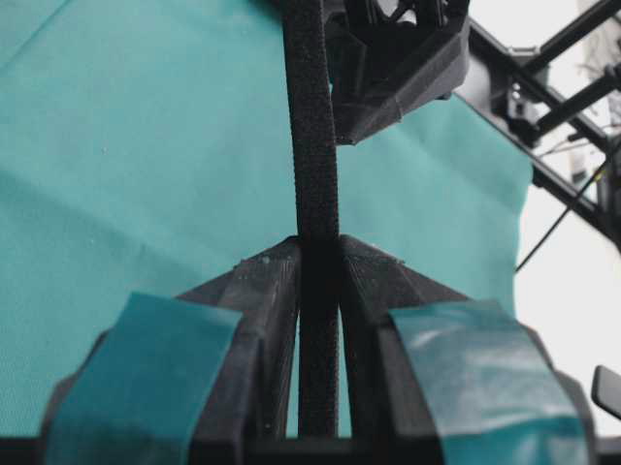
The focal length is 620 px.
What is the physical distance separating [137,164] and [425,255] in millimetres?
274

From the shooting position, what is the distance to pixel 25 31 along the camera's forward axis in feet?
1.425

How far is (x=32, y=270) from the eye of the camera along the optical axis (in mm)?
359

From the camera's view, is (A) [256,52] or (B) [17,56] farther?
(A) [256,52]

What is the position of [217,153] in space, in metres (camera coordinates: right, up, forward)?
(-0.065, 0.059, 0.483)

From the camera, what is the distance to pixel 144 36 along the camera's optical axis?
49.7 centimetres

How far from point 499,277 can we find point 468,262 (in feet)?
0.143

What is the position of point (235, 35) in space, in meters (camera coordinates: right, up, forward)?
(-0.059, 0.176, 0.560)

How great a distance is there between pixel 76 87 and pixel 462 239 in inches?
14.96

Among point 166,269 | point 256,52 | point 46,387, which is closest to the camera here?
point 46,387

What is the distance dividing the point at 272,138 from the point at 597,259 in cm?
46.6

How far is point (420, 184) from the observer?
24.12 inches

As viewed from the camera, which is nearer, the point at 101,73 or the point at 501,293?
the point at 101,73

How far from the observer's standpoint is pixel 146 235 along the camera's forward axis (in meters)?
0.413

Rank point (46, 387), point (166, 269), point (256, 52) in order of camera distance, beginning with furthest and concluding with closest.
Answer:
point (256, 52) → point (166, 269) → point (46, 387)

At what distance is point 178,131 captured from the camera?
47.1 centimetres

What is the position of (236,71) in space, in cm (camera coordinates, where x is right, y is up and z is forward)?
(-5.6, 13.8, 53.9)

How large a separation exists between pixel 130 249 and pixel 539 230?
492 millimetres

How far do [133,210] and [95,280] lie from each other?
6.0cm

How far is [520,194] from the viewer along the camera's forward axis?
2.343 ft

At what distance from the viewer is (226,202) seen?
46.5 centimetres

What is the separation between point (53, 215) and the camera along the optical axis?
383mm
